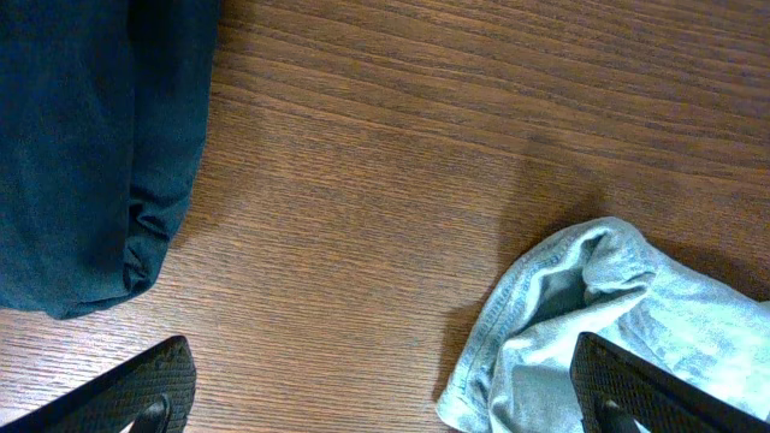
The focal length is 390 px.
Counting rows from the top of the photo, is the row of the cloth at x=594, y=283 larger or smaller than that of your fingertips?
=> Smaller
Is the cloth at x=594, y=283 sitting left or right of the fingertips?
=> Right
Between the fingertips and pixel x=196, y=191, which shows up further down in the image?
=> The fingertips
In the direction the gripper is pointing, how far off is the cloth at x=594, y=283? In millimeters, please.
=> Around 52 mm
